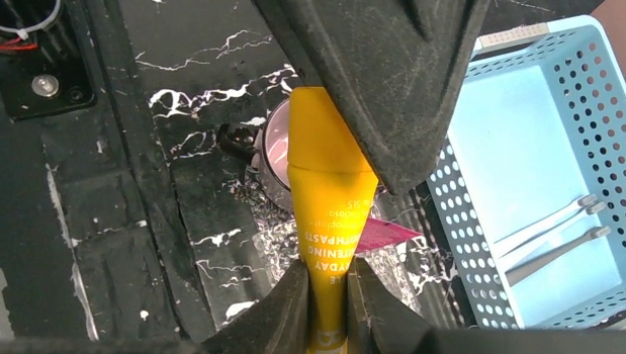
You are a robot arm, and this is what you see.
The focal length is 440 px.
[request] what is distance of the yellow toothpaste at (330, 193) to the camera
[reply] approx. 12.1 cm
[request] what is distance of pixel (320, 164) to the camera
[reply] approx. 12.0 cm
[request] what is distance of pixel (544, 92) to the camera
[reply] approx. 49.7 cm
[request] what is distance of pixel (187, 233) to the camera
[reply] approx. 39.1 cm
